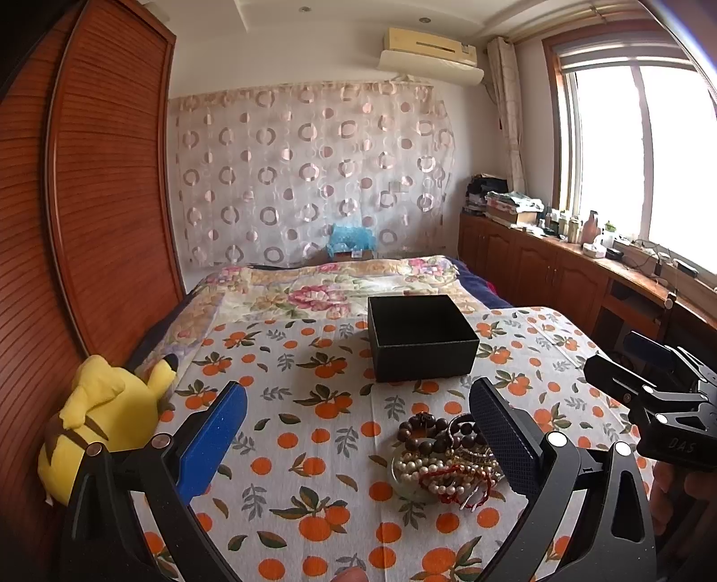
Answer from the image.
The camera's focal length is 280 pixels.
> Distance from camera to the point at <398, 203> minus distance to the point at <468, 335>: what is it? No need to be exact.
178 cm
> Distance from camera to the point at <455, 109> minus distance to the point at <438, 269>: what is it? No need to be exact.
32 cm
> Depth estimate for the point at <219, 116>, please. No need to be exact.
155 cm
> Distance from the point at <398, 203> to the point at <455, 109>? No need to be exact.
104 cm
